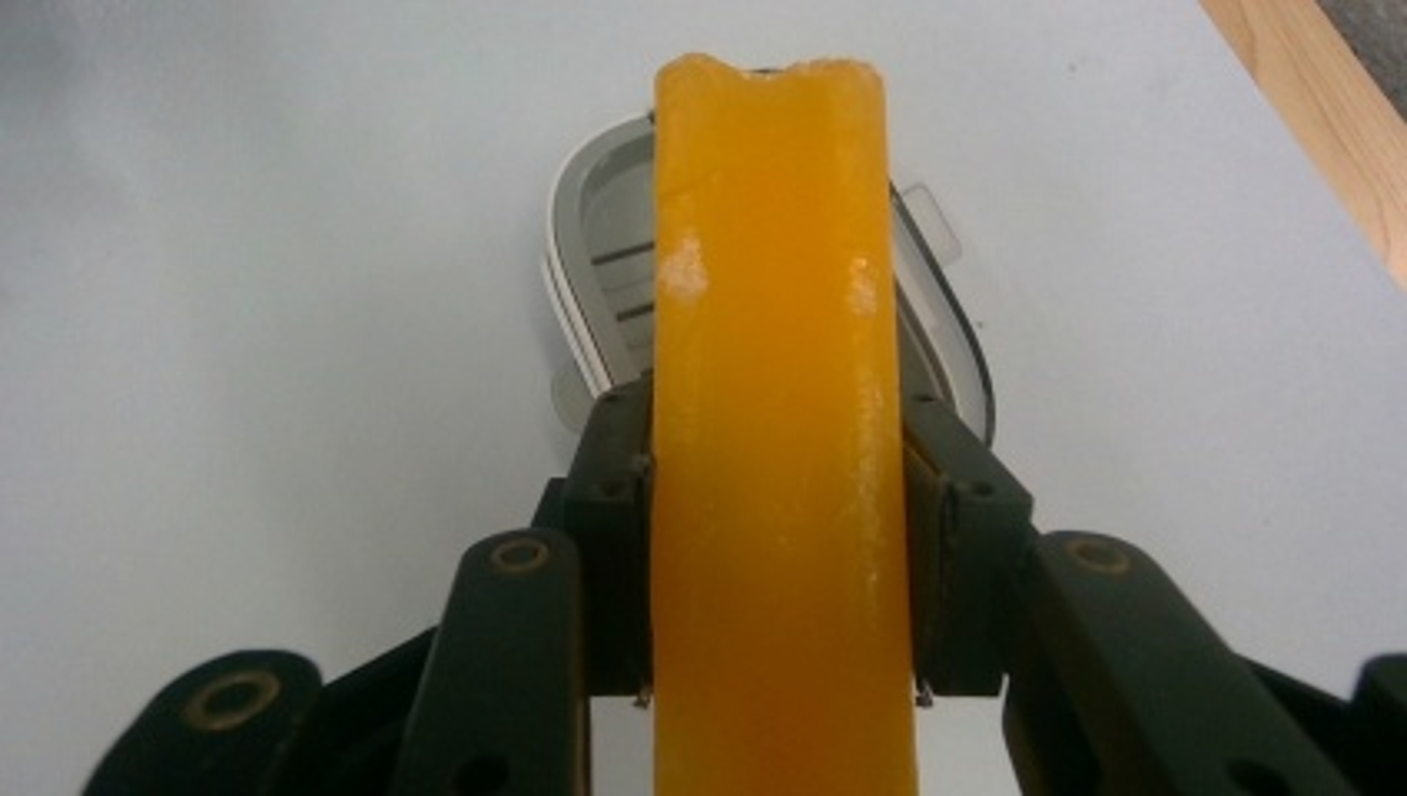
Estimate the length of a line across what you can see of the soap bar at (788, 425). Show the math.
True size ≈ 2.8 cm
Endpoints: (655, 428), (897, 424)
Apparent size = √((897 − 655)² + (428 − 424)²) = 242 px
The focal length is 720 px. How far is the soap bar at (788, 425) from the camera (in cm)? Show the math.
Distance = focal length × true size / apparent size = 720 × 2.8 / 242 = 8.3 cm
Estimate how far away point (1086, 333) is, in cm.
22.8
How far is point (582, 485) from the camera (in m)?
0.079
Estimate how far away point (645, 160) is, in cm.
19.1
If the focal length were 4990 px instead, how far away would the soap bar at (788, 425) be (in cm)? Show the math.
Distance = focal length × true size / apparent size = 4990 × 2.8 / 242 = 57.7 cm
